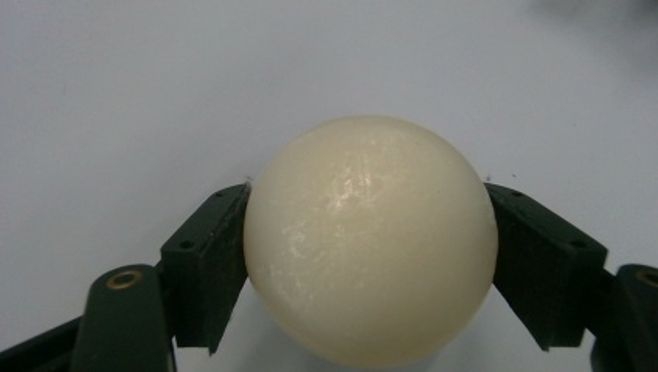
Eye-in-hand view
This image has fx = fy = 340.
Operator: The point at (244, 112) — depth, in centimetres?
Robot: The point at (244, 112) sits about 16 centimetres away.
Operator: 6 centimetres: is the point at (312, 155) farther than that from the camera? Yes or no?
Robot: Yes
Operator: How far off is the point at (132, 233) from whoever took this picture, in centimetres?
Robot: Maybe 14 centimetres.
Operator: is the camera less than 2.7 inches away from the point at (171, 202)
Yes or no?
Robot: No
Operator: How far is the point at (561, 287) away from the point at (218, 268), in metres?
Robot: Looks like 0.07 metres.
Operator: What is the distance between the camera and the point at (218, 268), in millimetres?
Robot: I'd say 73 millimetres.
